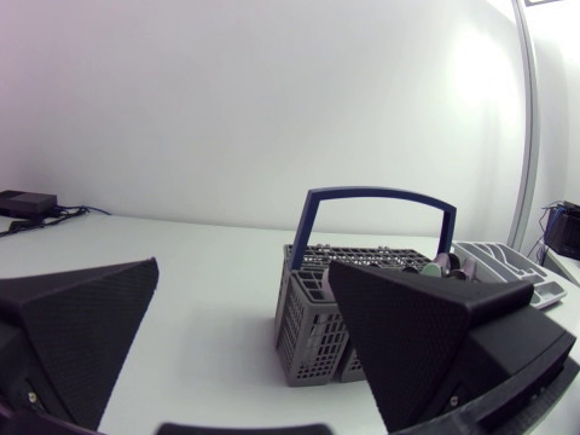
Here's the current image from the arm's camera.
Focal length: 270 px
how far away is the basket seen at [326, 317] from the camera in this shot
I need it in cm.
Somewhere near 23.9 centimetres.
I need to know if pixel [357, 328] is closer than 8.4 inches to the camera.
Yes
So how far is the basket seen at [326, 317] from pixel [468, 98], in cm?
110.6 centimetres or so.
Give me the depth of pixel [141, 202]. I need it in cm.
It's about 72.3 centimetres away.
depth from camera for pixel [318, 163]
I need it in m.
Pixel [318, 163] sits about 0.808 metres away.
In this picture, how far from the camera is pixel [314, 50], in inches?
Maybe 27.8 inches.
